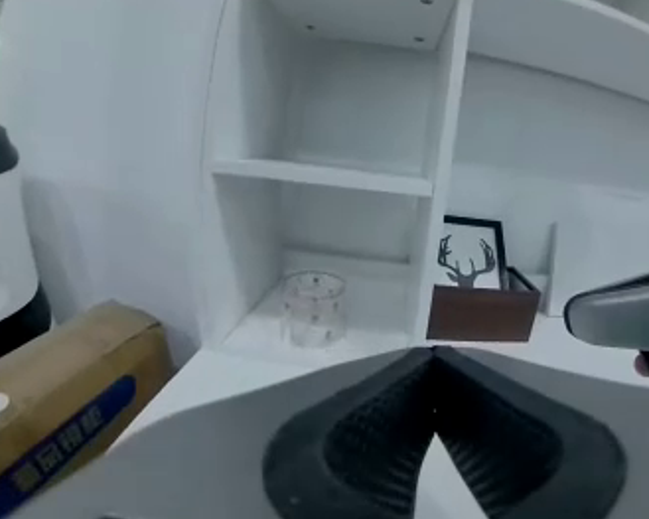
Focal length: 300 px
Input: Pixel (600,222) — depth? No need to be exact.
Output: About 454 mm.
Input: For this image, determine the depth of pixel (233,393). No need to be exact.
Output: About 361 mm.
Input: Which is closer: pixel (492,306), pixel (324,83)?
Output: Pixel (492,306).
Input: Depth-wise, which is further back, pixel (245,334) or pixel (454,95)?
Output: Pixel (245,334).
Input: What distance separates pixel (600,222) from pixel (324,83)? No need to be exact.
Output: About 650 mm.
